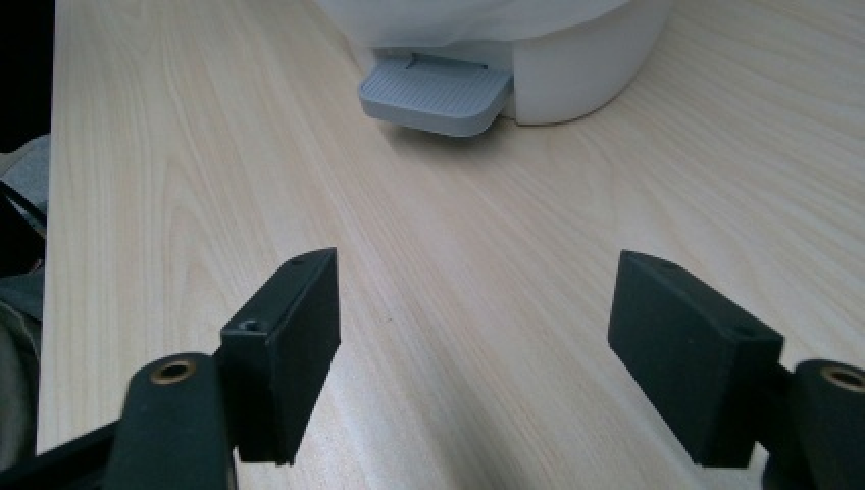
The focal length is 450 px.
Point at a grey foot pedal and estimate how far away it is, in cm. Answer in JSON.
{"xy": [439, 96], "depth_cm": 19.3}
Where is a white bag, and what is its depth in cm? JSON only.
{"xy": [380, 23], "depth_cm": 18.5}
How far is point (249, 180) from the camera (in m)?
0.227
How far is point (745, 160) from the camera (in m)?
0.186
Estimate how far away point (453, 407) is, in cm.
14.6
